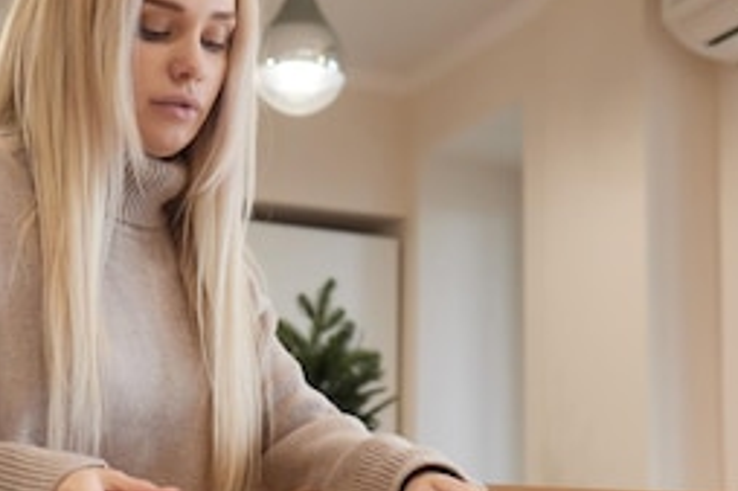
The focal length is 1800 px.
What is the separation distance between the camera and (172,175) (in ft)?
4.32

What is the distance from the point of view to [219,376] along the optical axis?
128cm

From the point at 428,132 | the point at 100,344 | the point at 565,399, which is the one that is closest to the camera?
the point at 100,344

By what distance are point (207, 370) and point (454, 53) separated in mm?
3225

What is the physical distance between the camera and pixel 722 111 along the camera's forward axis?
3.71 metres

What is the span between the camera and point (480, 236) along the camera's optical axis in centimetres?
463

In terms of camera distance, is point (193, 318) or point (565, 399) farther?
point (565, 399)

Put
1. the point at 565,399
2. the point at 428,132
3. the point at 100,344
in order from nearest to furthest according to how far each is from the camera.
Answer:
1. the point at 100,344
2. the point at 565,399
3. the point at 428,132

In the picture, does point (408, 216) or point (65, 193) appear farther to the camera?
point (408, 216)

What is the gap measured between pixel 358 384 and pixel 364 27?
935 mm

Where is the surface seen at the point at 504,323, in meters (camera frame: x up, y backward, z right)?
(-0.20, -4.61, 0.34)

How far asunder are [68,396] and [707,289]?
8.61 ft

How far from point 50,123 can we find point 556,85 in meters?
2.82

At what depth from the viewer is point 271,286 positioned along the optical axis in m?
4.36

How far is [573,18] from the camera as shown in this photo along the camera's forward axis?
13.0 feet

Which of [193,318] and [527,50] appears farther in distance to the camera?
[527,50]

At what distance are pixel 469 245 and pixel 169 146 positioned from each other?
334cm

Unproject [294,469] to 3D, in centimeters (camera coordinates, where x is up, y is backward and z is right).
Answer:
(-16, -129, -5)

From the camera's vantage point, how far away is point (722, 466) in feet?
11.8

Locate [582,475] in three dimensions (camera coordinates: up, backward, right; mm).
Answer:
(-479, -3771, 445)

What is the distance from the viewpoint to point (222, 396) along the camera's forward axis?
1269 mm

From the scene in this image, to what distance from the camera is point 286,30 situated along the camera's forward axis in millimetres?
3288

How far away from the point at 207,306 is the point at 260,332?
0.08 meters
